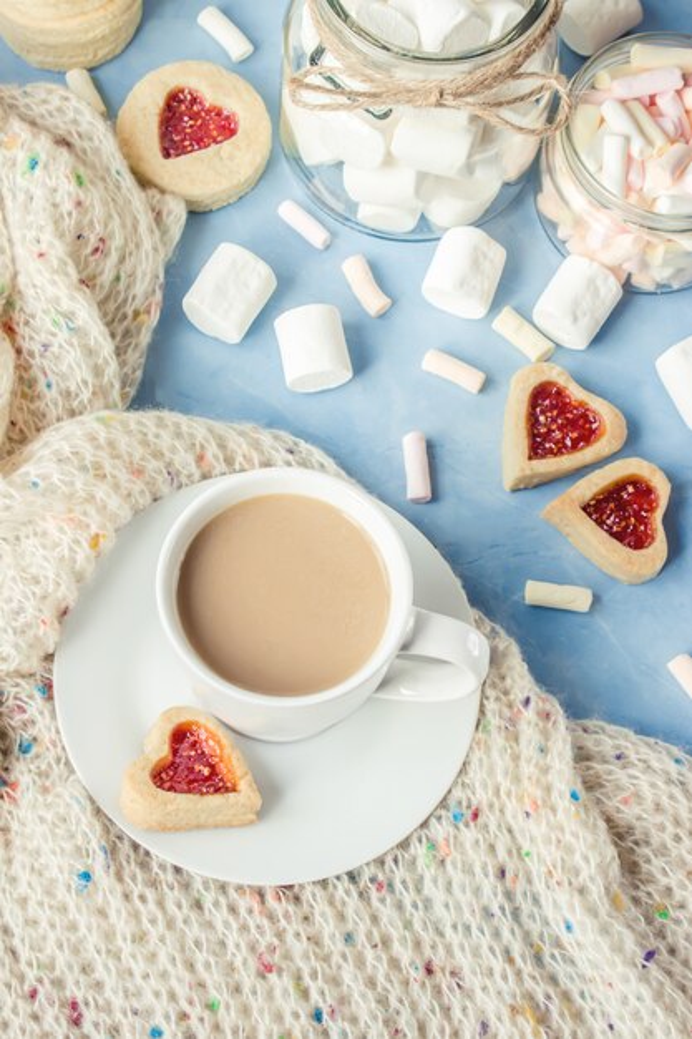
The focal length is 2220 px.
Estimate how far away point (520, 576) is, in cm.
85.9
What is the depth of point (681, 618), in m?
0.860
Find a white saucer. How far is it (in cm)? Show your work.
Location: (294, 779)
Endpoints: (58, 646), (433, 805)
Size in the image = √((433 − 58)² + (805 − 646)²) = 407 px
Real size ≈ 14.2 cm
Depth = focal length × real size ÷ size in the image = 2220 × 14.2 ÷ 407 = 77.5 cm
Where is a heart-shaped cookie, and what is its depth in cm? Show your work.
Location: (190, 777)
Endpoints: (128, 767), (258, 790)
Size in the image = √((258 − 128)² + (790 − 767)²) = 132 px
Real size ≈ 4.5 cm
Depth = focal length × real size ÷ size in the image = 2220 × 4.5 ÷ 132 = 75.7 cm
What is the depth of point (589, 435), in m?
0.862
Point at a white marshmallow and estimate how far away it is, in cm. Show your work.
Location: (229, 292)
Endpoints: (204, 334), (253, 253)
Size in the image = √((253 − 204)² + (334 − 253)²) = 95 px
Real size ≈ 3.7 cm
Depth = focal length × real size ÷ size in the image = 2220 × 3.7 ÷ 95 = 86.5 cm
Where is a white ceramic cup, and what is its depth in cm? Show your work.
Location: (395, 641)
Endpoints: (163, 545), (475, 687)
Size in the image = √((475 − 163)² + (687 − 545)²) = 343 px
Real size ≈ 11.4 cm
Depth = focal length × real size ÷ size in the image = 2220 × 11.4 ÷ 343 = 73.8 cm
